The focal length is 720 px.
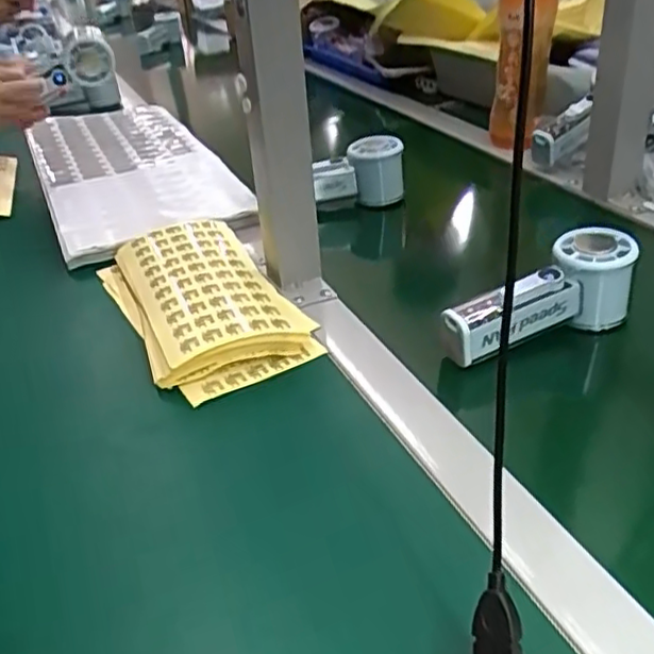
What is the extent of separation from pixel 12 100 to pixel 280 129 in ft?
1.487

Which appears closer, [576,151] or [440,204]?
[576,151]

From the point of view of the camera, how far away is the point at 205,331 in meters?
0.506

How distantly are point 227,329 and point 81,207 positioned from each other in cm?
45.4

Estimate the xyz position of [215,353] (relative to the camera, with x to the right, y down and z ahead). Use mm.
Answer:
(-77, 18, 498)

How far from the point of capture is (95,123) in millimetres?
1039

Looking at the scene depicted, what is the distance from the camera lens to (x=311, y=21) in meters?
1.128

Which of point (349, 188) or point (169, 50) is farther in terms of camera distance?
point (169, 50)

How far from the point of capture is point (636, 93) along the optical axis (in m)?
0.631

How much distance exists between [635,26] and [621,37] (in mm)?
14

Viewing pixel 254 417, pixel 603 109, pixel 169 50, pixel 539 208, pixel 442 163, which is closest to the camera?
pixel 254 417

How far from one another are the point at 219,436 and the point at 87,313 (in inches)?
8.52

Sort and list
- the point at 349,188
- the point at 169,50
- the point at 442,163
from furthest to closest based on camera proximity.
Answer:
the point at 169,50, the point at 442,163, the point at 349,188

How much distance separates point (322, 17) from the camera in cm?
112.0

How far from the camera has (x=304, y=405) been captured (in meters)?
0.506

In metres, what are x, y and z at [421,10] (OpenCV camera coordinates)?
(0.133, -0.444, 1.006)

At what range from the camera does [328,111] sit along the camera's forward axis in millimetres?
1469

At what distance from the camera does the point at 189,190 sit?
81.4 cm

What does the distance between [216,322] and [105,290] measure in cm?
17.7

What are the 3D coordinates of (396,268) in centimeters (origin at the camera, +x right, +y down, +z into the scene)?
(12.0, -10.2, 125.2)

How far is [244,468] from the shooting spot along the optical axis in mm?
524

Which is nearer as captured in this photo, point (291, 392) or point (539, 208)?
point (291, 392)

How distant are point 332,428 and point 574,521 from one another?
1.725 feet
